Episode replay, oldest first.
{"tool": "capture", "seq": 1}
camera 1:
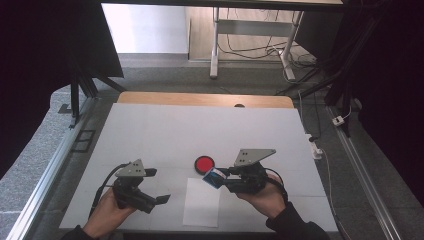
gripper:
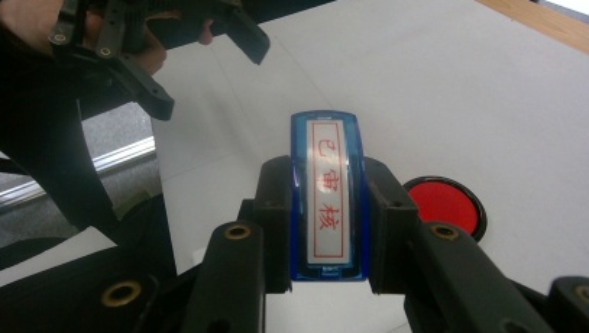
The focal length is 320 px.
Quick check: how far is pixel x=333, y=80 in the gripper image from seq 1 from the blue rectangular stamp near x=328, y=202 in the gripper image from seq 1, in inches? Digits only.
12.9

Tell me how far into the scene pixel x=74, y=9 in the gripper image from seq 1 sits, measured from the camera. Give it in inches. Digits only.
7.1

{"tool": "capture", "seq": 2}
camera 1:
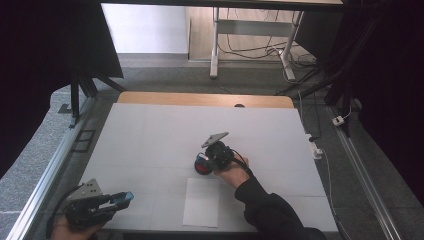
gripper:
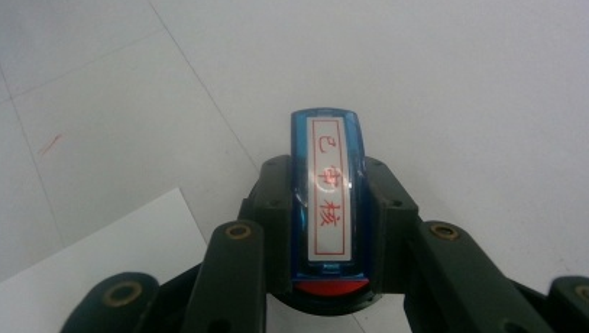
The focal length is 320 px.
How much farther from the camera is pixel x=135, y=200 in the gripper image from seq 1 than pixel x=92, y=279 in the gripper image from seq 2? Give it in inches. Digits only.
41.7

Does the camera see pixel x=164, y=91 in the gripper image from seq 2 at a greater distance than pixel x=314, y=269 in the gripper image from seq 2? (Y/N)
Y.

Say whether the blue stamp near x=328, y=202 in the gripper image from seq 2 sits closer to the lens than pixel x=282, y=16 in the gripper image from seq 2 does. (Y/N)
Y.

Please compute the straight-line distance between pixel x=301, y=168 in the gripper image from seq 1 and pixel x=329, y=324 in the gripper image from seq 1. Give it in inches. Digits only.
6.7

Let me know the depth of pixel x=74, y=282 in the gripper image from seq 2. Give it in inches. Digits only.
5.3

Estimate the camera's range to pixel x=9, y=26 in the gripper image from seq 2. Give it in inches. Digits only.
7.5

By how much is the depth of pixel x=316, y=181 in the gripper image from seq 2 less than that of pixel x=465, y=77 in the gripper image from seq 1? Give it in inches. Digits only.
11.0

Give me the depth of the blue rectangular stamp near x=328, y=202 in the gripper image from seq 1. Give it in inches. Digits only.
3.4

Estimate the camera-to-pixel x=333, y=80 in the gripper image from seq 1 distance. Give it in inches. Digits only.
15.3

